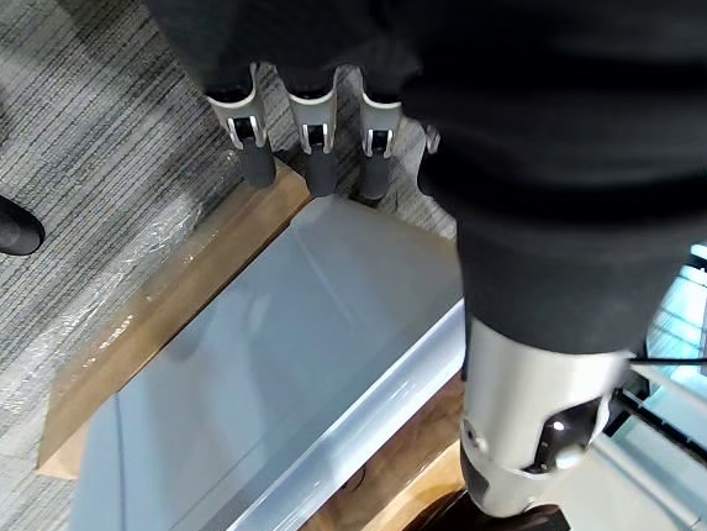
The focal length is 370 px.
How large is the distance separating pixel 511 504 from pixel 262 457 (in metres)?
0.230

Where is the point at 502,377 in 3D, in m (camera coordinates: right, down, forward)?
(0.031, 0.023, 0.074)

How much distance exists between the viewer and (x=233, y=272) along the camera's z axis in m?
0.571

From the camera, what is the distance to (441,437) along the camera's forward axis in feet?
0.782

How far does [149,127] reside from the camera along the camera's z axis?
55.5cm

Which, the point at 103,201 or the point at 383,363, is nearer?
the point at 383,363

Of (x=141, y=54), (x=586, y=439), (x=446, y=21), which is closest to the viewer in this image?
(x=446, y=21)

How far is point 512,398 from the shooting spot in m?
0.074

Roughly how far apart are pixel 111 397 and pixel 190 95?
0.458m

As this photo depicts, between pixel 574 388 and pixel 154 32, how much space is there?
0.644 m

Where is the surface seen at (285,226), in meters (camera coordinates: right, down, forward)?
(-0.100, -0.057, 0.564)

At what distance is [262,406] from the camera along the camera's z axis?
312mm

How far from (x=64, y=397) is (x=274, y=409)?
545 mm

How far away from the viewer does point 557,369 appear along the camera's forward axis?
6.7 centimetres

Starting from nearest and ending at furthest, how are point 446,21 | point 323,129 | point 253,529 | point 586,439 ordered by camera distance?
1. point 446,21
2. point 586,439
3. point 323,129
4. point 253,529

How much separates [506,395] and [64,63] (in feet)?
2.142

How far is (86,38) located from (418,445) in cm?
62.0

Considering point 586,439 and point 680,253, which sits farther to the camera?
point 586,439

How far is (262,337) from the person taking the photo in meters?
0.398

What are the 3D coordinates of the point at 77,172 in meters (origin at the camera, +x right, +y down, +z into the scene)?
(-0.387, -0.130, 0.546)

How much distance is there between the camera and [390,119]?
0.133m

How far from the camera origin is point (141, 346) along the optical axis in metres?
0.601

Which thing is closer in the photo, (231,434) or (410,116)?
(410,116)
